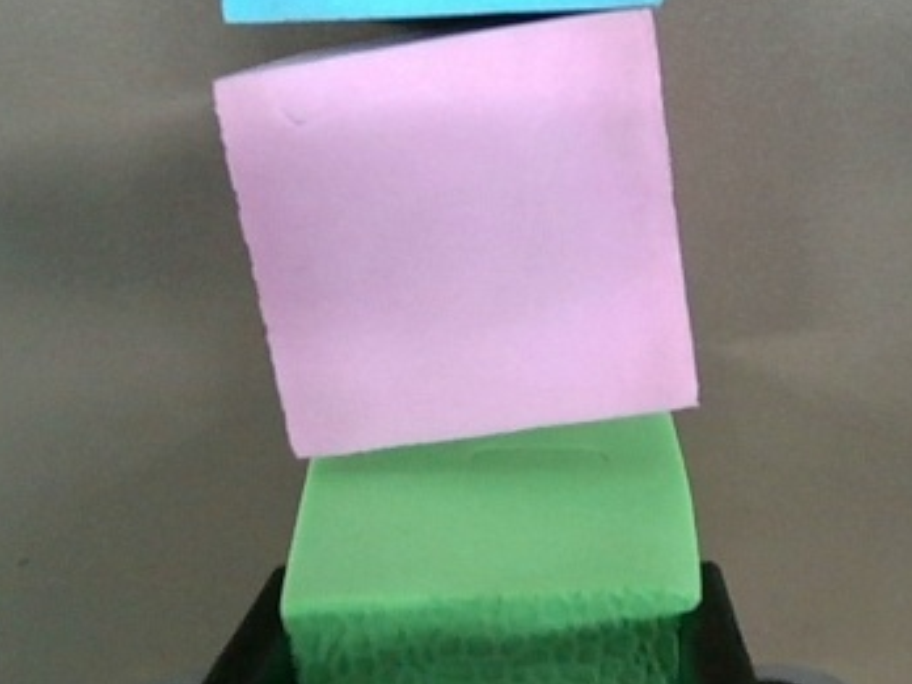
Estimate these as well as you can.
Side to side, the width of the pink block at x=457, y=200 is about 58 mm.
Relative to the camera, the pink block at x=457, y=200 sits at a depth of 138 mm.
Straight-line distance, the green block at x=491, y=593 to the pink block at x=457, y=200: 54 mm.
